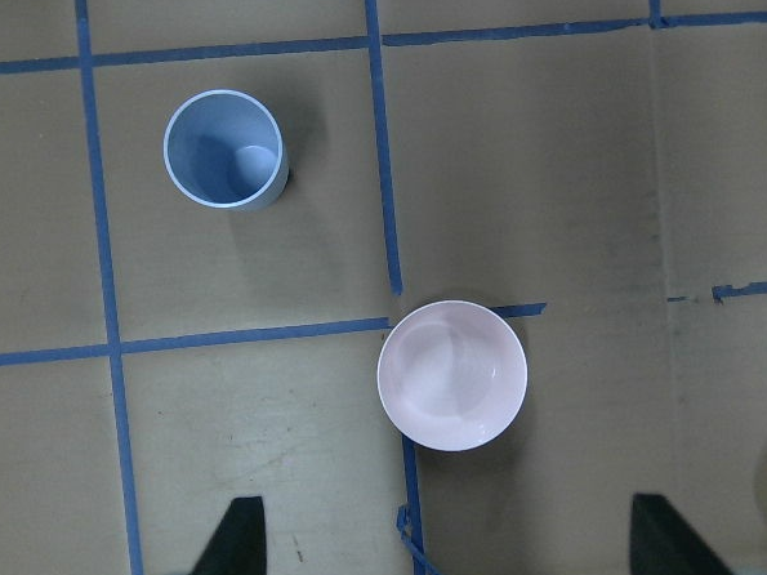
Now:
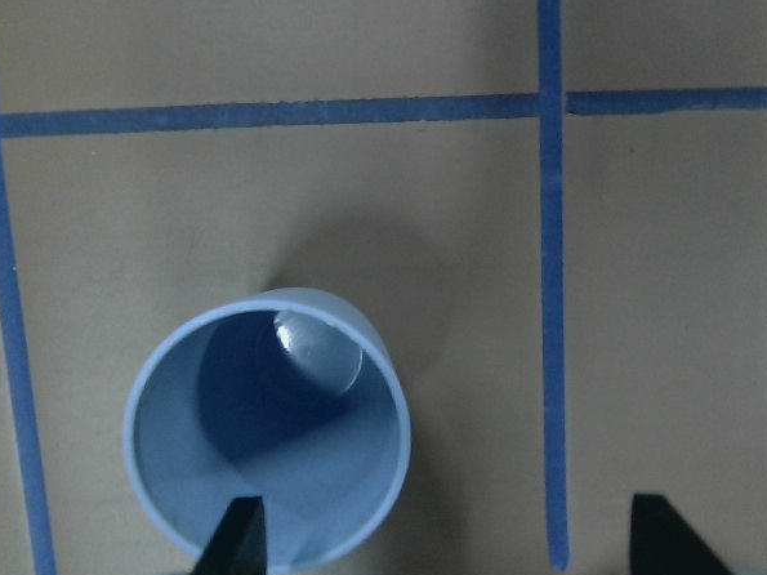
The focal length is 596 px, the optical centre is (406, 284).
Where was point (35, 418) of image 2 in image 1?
[107, 214]
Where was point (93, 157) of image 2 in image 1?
[140, 75]
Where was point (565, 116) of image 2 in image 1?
[382, 46]
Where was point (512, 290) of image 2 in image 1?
[360, 138]
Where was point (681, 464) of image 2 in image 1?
[461, 233]
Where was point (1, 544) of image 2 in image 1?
[87, 287]
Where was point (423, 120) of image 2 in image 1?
[308, 51]
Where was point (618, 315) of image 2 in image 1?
[418, 150]
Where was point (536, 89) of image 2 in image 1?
[366, 33]
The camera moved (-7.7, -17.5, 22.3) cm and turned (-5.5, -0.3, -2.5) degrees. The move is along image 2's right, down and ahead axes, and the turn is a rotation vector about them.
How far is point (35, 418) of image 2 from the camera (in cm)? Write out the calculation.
In image 1: (107, 214)
Lens distortion: small
Corrected for the turn = (107, 214) rotated by (5.5, 0.3, 2.5) degrees = (110, 142)
Parallax in y = 142 - 418 = -276 px
Pixels from centre = 142 - 284 = -142 px
Depth = (focal length × move down - pixels from centre × move ahead) / parallax = (596 × (-17.5) - (-142) × 22.3) / (-276) = (-10430 - (-3166.6)) / (-276) = -7263.4 / (-276) = 26.3 cm
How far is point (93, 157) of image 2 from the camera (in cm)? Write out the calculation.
In image 1: (140, 75)
Lens distortion: small
Corrected for the turn = (140, 75) rotated by (5.5, 0.3, 2.5) degrees = (144, -3)
Parallax in y = -3 - 157 = -160 px
Pixels from centre = -3 - 284 = -287 px
Depth = (focal length × move down - pixels from centre × move ahead) / parallax = (596 × (-17.5) - (-287) × 22.3) / (-160) = (-10430 - (-6400.1)) / (-160) = -4029.9 / (-160) = 25.2 cm
